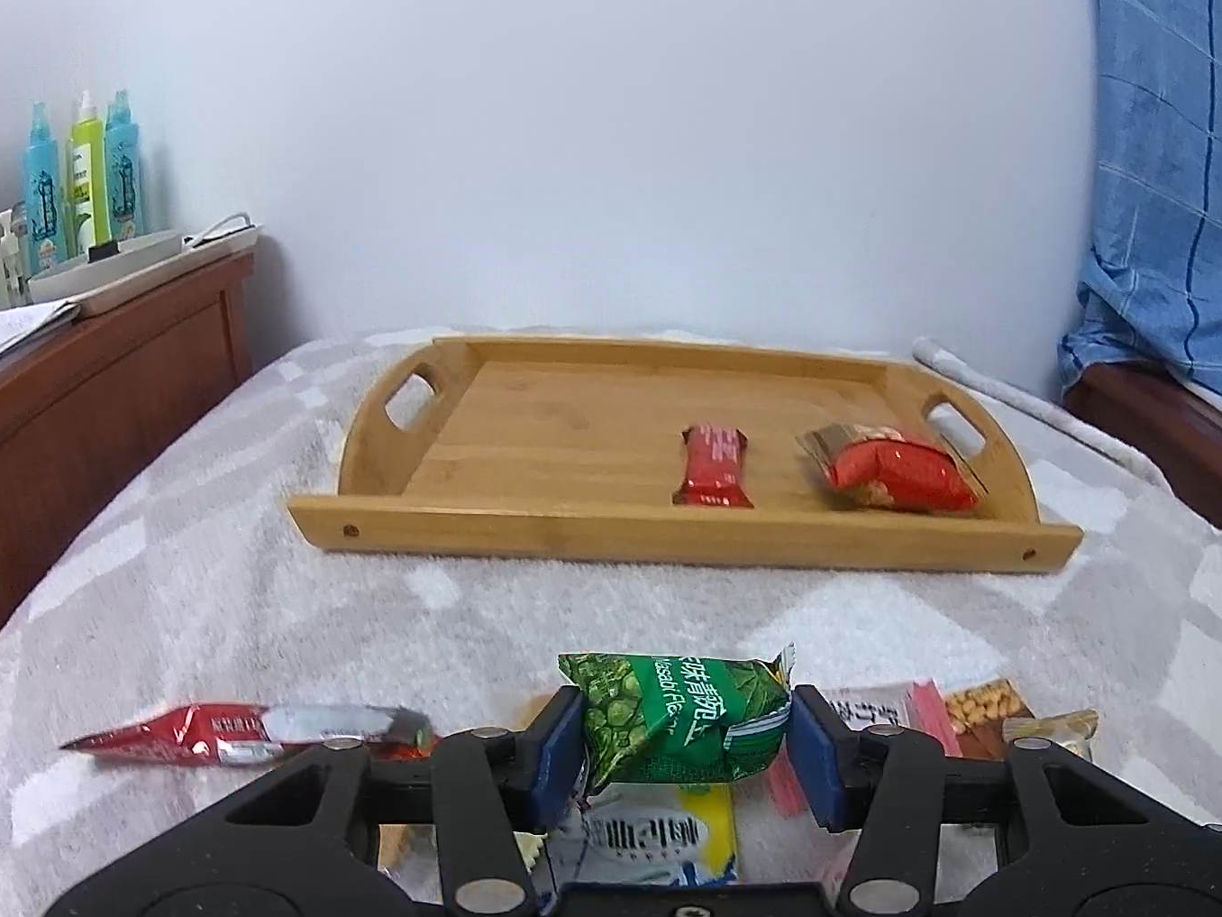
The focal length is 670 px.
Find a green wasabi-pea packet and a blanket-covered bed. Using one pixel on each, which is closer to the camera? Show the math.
Green wasabi-pea packet: at (679, 715), depth ≈ 13.8 cm
Blanket-covered bed: at (1147, 620), depth ≈ 29.4 cm
Compare the depths: 13.8 < 29.4
Closer: green wasabi-pea packet
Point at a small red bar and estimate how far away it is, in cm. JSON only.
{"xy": [715, 465], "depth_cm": 32.5}
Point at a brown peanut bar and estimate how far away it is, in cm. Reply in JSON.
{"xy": [989, 706], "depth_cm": 23.0}
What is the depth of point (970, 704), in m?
0.232
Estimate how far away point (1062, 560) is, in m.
0.307
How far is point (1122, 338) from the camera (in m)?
0.640
